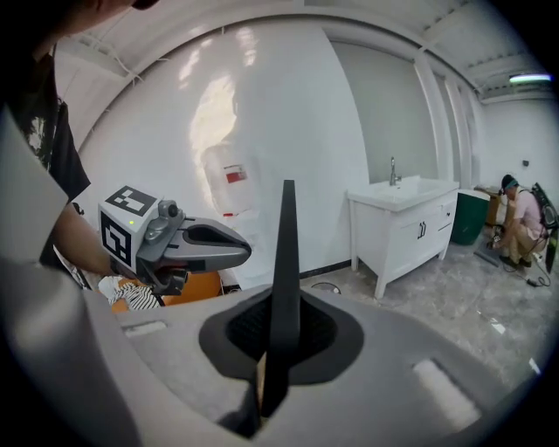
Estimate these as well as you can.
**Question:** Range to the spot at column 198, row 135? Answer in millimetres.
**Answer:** About 882 mm

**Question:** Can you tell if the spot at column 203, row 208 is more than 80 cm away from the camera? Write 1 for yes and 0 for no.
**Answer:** 1

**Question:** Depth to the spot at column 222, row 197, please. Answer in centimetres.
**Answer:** About 81.1 cm

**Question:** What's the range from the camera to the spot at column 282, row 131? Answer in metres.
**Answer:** About 0.902 m

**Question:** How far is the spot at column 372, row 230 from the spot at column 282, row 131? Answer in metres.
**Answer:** About 1.016 m

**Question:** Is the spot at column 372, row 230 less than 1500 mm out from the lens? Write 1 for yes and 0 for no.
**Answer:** 1

